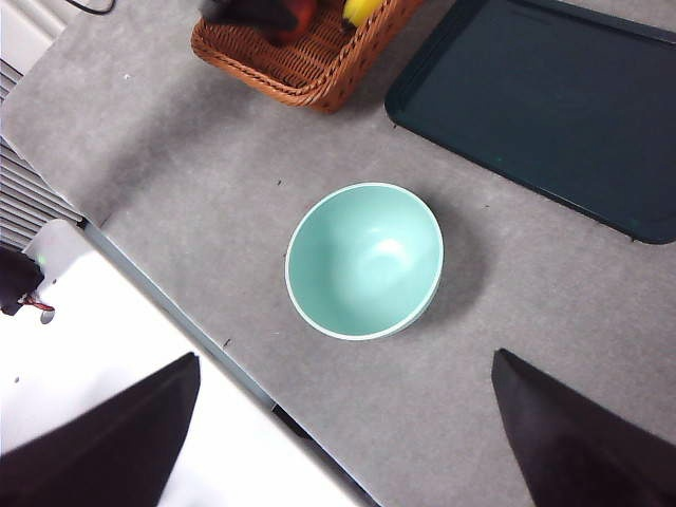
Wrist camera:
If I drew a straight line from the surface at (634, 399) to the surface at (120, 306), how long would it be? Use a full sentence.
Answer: A straight line from the surface at (634, 399) to the surface at (120, 306) would be 43.9 centimetres long.
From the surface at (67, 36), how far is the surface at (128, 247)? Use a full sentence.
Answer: The vector from the surface at (67, 36) to the surface at (128, 247) has a length of 39.6 centimetres.
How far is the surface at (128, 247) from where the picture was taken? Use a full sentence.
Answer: Looking through the camera, the surface at (128, 247) is about 49.6 centimetres away.
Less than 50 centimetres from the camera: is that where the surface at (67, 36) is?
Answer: No
